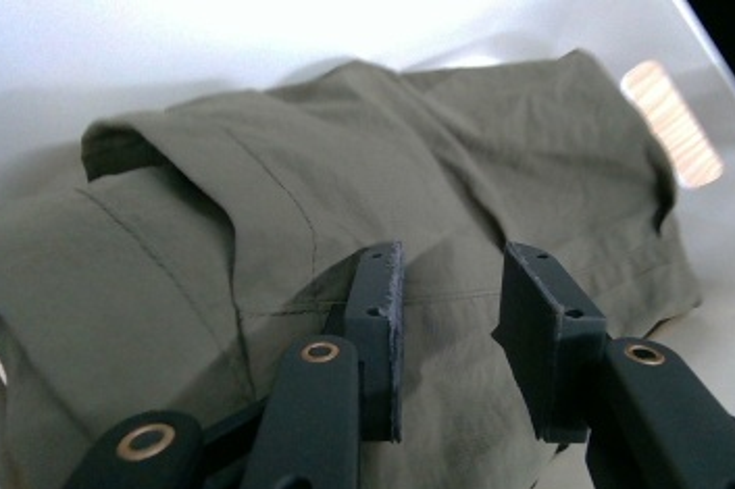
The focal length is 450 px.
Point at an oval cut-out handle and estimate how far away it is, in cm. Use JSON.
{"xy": [671, 123], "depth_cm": 22.8}
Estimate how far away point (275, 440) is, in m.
0.051
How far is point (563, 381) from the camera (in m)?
0.074
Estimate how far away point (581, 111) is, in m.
0.204
